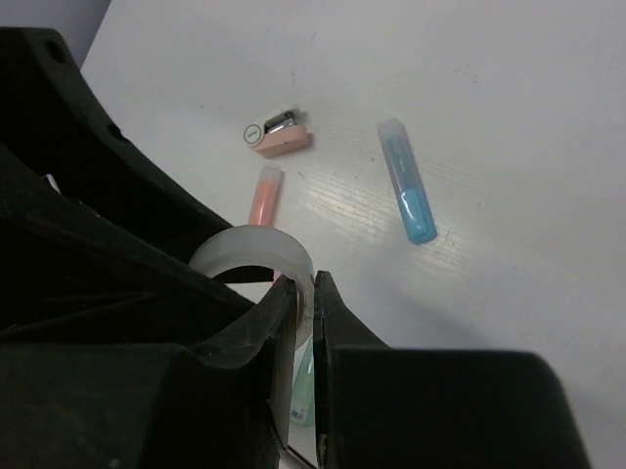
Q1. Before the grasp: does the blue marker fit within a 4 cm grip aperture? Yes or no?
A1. Yes

